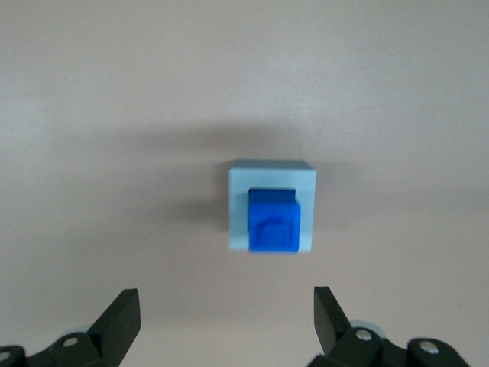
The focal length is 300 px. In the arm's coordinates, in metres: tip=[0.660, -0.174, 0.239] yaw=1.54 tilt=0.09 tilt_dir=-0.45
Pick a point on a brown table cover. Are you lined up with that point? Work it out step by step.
Brown table cover: pixel (91, 115)
Spot straight below the gripper: (245, 201)
Error right in the image ≈ -0.202 m
Error up in the image ≈ 0.097 m
Image right, in the arm's axes = (cos(yaw), sin(yaw)) = (cos(1.54), sin(1.54)) = (0.031, 1.000)
Image up, in the arm's axes = (-sin(yaw), cos(yaw)) = (-1.000, 0.031)
Move = error right * image right + error up * image up = -0.202 * (0.031, 1.000) + 0.097 * (-1.000, 0.031) = (-0.103, -0.199) m
Goal = tip + move = (0.660, -0.174) + (-0.103, -0.199) = (0.557, -0.373) m
Distance to move = sqrt((-0.103)^2 + (-0.199)^2) = 0.224 m
Lined up (within 0.02 m)? 0.224 >= 0.02, so no
